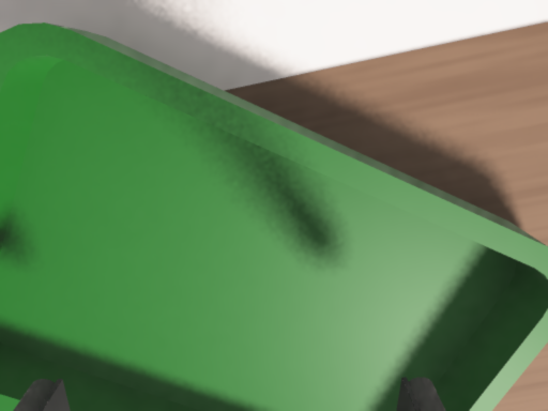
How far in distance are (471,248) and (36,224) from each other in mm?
158

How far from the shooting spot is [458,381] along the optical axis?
0.155 metres

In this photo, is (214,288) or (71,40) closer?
(71,40)

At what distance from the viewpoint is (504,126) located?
0.134 metres

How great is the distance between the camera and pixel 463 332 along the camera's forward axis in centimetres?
15.8

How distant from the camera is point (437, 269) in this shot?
148 millimetres

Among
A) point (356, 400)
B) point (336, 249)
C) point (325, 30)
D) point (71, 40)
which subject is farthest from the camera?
point (356, 400)

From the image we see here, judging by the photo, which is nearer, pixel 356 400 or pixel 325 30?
pixel 325 30

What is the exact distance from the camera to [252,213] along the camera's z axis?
0.459 feet

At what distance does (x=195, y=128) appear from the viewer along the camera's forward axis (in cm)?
13.0

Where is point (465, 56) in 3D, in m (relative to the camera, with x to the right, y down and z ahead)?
(0.061, -0.048, 0.126)

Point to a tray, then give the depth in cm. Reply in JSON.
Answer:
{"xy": [233, 252], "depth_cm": 14.5}

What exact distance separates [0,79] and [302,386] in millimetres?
152

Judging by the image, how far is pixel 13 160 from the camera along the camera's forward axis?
0.415 feet

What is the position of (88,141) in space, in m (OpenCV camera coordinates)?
(-0.062, -0.021, 0.131)

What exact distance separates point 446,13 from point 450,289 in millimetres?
97

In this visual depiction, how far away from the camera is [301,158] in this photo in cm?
11.3
